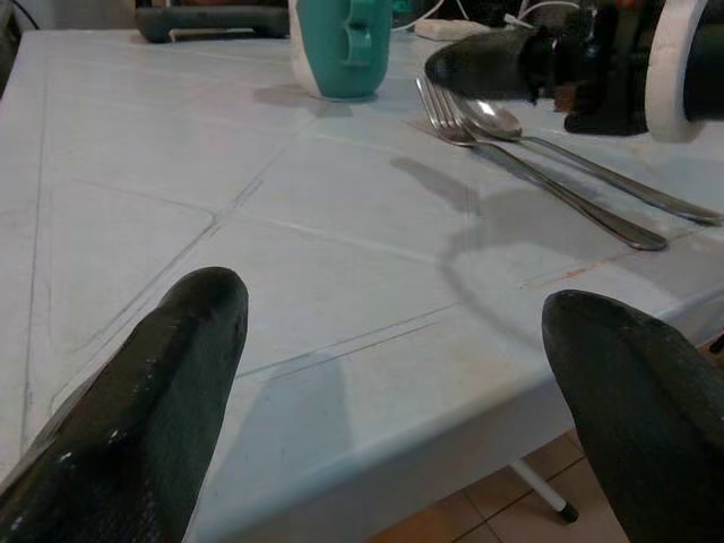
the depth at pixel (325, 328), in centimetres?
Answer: Somewhere near 14.5 centimetres.
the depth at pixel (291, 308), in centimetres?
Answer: Somewhere near 15.2 centimetres.
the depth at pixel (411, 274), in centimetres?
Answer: Somewhere near 17.3 centimetres.
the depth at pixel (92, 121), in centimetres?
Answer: Somewhere near 30.0 centimetres.
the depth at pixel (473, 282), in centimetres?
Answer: Somewhere near 17.1 centimetres.
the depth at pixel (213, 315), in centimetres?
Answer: Somewhere near 8.0 centimetres.
